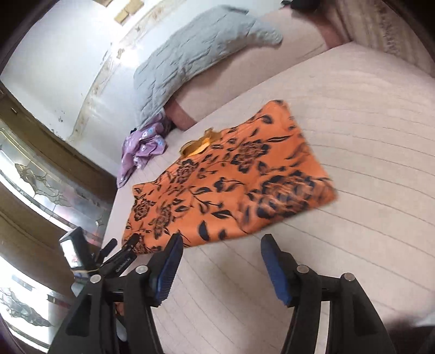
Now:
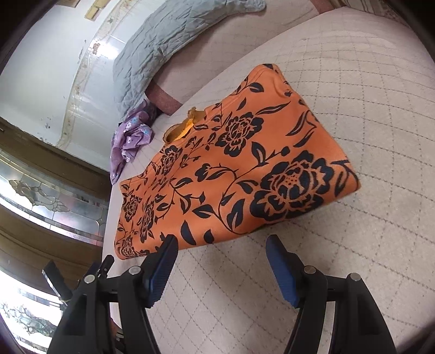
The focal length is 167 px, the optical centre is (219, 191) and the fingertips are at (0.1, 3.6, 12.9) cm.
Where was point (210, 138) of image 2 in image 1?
[226, 157]
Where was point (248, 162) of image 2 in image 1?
[255, 176]
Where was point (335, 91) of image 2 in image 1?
[330, 127]
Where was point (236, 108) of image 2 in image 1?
[250, 135]
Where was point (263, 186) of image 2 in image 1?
[264, 192]
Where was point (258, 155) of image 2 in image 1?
[262, 170]
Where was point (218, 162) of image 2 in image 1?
[232, 177]
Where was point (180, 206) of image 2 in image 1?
[199, 209]
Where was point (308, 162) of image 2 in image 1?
[299, 177]
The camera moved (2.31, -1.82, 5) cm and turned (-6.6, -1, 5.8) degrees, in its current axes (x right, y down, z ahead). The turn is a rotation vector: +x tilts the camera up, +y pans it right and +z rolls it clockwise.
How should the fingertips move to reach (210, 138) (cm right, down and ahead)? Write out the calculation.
In image 1: (226, 157)
Lens distortion: small
With the camera's turn undone = (226, 157) rotated by (6.6, 1, -5.8) degrees = (225, 136)
Disparity in x = 225 - 210 = 15 px
Pixels from centre = 225 - 219 = 6 px
Depth = (focal length * move right - pixels from centre * move ahead) / disparity = (167 * 2.31 - 6 * 5) / 15 = (385.77 - 30) / 15 = 355.77 / 15 = 23.7 cm
Right of the camera ≈ -1.3 cm
Down from the camera ≈ -7.7 cm
From the fingertips = (right, down, depth) - fingertips = (-1.3, -7.7, 23.7) - (0.1, 3.6, 12.9) = (-1.4, -11.3, 10.8) cm
Between the fingers? no
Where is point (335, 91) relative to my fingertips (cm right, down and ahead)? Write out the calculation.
In image 1: (330, 127)
Lens distortion: too large to triangulate
Estimated depth ≈ 13.3 cm
Right of the camera ≈ 13.5 cm
Down from the camera ≈ -11.6 cm
From the fingertips = (right, down, depth) - fingertips = (13.5, -11.6, 13.3) - (0.1, 3.6, 12.9) = (13.4, -15.2, 0.4) cm
Between the fingers? no
